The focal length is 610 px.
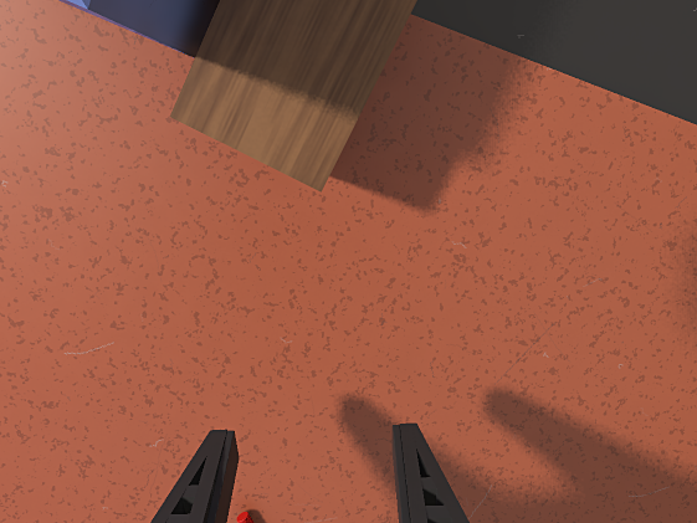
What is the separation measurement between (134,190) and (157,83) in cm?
2.7

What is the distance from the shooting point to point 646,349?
0.18 m

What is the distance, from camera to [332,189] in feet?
0.52

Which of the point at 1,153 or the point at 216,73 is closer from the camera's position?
the point at 216,73

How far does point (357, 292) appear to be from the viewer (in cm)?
16.7

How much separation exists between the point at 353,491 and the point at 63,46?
0.14 m

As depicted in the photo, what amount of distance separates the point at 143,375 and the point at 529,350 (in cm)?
10.9

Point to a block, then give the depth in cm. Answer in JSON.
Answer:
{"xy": [295, 65], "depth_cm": 11.4}

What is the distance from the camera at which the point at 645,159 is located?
0.17m

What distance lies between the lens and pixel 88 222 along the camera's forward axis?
0.15 metres

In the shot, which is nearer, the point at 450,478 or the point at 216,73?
the point at 216,73

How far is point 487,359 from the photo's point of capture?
17.6 cm

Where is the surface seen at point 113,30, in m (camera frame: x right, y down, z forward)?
(-0.055, -0.054, 0.145)

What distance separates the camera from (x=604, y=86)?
161mm

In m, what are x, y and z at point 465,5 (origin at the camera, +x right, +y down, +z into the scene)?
(0.029, -0.064, 0.153)

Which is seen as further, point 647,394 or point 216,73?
point 647,394

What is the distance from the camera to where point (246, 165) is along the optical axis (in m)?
0.15

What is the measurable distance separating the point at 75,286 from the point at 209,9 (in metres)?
0.08
